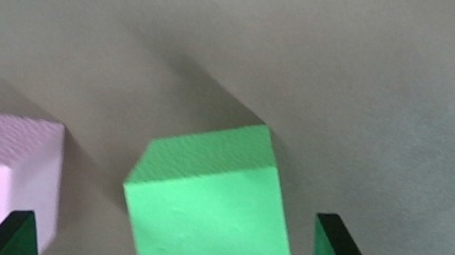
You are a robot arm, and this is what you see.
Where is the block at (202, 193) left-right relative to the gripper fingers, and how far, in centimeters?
1.0 cm to the right.
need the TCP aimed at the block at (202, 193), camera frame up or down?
Up.
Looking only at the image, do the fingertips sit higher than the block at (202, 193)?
No.
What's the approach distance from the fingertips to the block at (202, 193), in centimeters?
0.6 cm.
